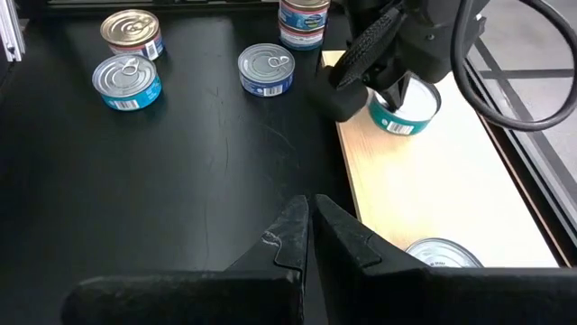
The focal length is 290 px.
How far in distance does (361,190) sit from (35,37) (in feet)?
1.92

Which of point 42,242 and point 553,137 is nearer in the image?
point 42,242

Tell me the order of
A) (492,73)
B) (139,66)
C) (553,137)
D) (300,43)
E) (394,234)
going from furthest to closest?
(492,73) > (553,137) > (300,43) > (139,66) > (394,234)

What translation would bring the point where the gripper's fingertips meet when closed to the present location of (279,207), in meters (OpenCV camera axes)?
(-0.019, 0.039, 0.253)

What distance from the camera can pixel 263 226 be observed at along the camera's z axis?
1.144 feet

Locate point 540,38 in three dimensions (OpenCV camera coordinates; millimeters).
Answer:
(1745, -836, 2006)

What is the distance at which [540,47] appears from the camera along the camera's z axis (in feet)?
6.40

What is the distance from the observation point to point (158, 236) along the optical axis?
335 mm

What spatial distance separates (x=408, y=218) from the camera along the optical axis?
313mm

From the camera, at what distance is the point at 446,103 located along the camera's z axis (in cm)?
39.9

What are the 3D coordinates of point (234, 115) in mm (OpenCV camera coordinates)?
(-75, -66, 430)

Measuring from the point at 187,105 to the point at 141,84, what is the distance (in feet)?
0.22

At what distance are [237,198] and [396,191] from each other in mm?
187

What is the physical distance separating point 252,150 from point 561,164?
1792mm

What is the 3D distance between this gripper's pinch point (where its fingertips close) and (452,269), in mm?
73

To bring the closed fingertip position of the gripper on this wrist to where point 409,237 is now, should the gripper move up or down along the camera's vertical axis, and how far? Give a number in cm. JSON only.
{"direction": "down", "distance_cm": 6.1}

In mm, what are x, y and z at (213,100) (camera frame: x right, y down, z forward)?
(-110, -89, 442)

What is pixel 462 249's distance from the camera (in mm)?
268

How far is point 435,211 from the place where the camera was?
318 millimetres

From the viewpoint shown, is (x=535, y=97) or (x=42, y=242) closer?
(x=42, y=242)

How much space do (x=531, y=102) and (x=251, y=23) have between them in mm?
1870

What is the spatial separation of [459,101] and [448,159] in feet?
0.33

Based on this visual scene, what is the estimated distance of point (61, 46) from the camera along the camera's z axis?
484mm

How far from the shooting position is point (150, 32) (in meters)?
0.45

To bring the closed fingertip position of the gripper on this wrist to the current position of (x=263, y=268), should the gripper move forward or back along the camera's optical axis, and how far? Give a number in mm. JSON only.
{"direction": "back", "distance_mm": 51}

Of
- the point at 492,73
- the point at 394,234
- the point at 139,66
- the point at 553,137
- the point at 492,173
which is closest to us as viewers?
the point at 394,234

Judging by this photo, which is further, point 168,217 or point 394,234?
point 168,217
